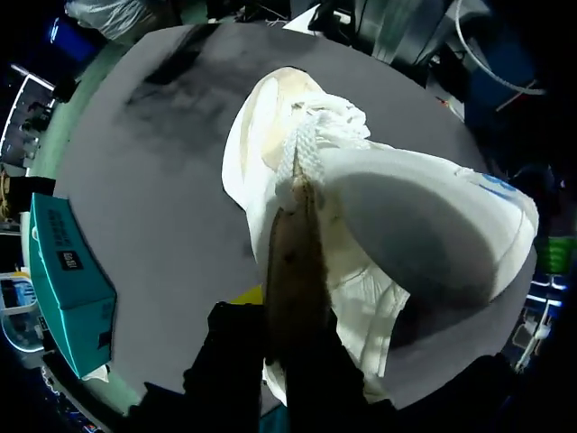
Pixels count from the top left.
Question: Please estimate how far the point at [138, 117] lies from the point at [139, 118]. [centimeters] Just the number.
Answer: 0.6

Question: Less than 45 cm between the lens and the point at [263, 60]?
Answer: Yes.

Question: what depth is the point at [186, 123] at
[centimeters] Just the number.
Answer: 24.6

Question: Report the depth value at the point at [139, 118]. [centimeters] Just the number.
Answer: 26.0

